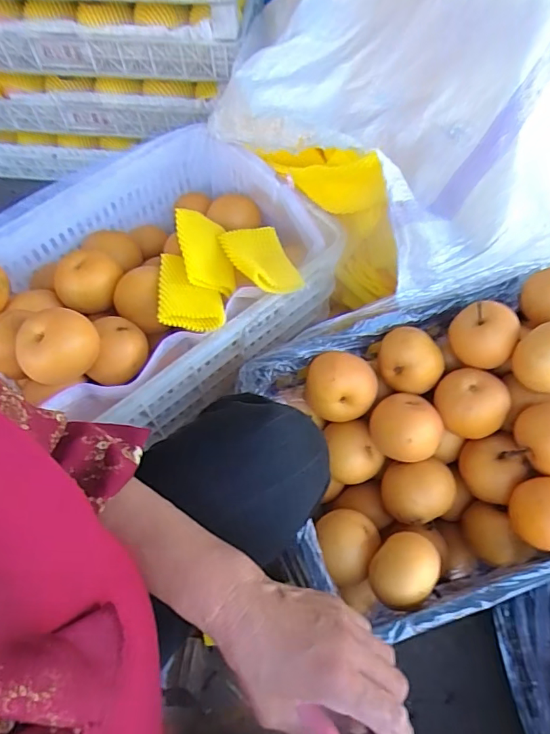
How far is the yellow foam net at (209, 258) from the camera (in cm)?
66.8
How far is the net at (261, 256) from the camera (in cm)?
66.2
